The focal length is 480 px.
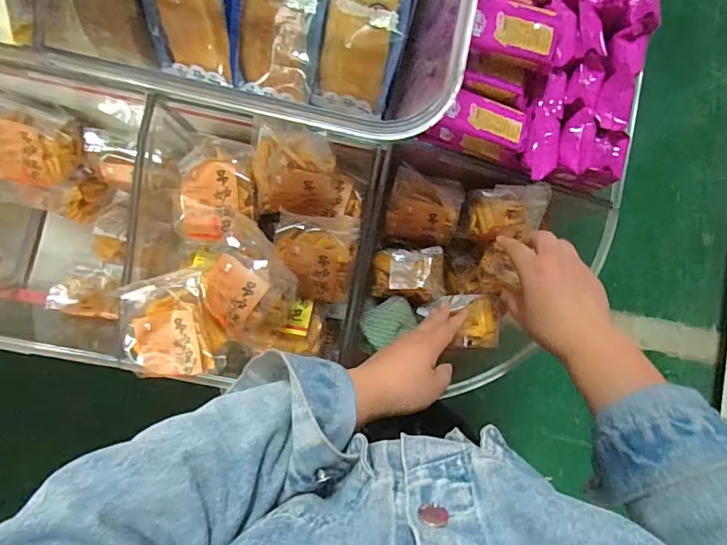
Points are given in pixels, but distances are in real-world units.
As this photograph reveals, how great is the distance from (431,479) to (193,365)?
32.7 cm

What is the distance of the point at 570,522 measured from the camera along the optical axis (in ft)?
0.723

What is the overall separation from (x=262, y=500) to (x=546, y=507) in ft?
0.595

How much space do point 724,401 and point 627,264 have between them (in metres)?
0.462

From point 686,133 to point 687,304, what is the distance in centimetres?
54.5

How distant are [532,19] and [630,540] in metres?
0.454

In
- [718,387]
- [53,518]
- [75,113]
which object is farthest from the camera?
[718,387]

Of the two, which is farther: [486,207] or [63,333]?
[63,333]

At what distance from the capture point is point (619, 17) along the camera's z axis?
522 millimetres

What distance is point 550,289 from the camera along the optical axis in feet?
1.410

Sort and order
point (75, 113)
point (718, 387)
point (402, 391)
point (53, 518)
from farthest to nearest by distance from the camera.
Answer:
point (718, 387) > point (75, 113) > point (402, 391) > point (53, 518)

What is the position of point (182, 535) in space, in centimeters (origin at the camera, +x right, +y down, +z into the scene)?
(-10.0, 14.7, 28.2)

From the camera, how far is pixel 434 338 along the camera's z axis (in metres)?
0.472

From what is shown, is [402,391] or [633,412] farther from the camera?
[402,391]

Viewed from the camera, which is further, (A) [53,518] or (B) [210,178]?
(B) [210,178]

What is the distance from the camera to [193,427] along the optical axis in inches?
12.83

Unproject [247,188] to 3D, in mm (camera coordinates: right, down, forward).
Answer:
(-120, -89, 527)

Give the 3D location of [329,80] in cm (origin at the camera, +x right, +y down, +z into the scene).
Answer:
(-3.2, -18.9, 48.1)

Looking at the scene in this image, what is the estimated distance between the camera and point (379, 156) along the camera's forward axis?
51.5 cm

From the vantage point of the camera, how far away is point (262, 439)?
1.075ft

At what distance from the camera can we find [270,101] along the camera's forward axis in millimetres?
490

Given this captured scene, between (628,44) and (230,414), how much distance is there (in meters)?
0.553

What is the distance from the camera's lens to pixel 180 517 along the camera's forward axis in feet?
0.937
